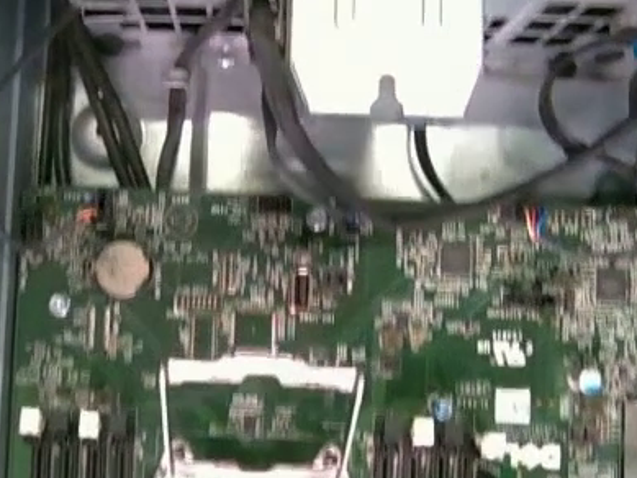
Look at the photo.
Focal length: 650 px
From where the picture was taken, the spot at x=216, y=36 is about 252 mm away.
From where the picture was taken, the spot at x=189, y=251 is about 238 mm away.
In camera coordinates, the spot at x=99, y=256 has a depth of 233 mm.
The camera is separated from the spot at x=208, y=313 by 237 mm.
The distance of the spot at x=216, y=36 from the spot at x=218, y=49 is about 5 mm.
